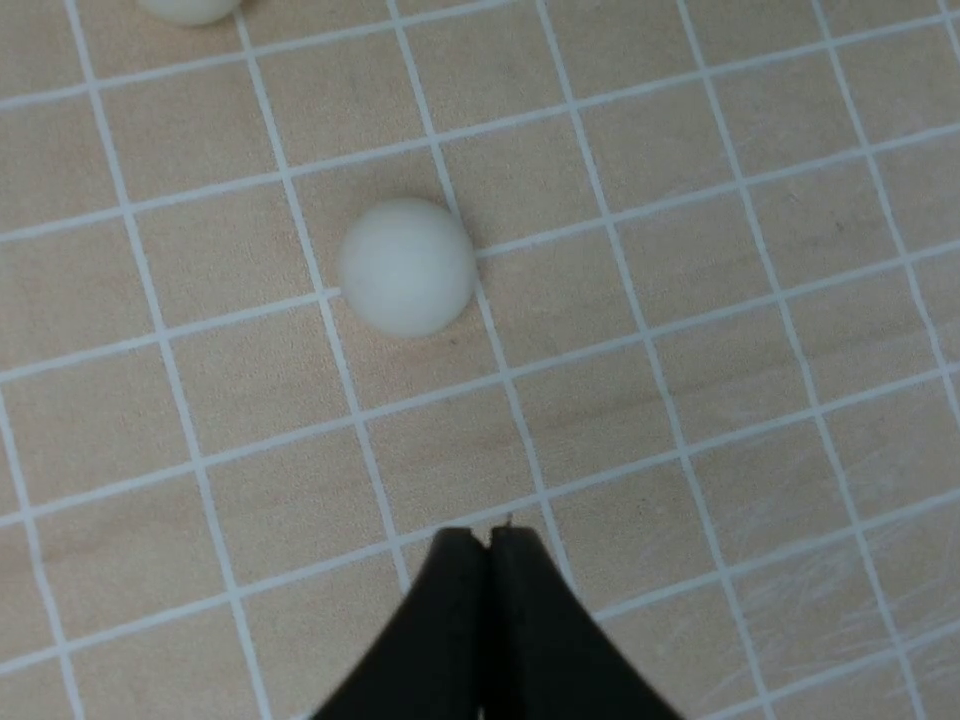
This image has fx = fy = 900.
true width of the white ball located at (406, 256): 39 mm.
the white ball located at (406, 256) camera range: 247 mm.
